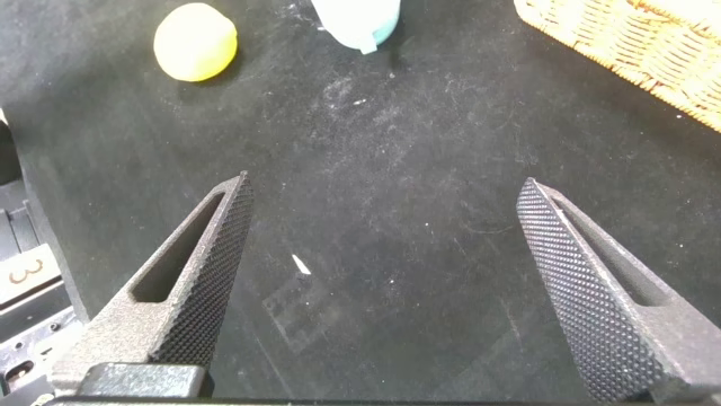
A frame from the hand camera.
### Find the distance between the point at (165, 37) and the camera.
35.4cm

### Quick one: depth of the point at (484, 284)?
25.0cm

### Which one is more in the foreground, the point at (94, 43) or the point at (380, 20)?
The point at (380, 20)

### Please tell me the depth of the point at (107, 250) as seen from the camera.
35.7cm

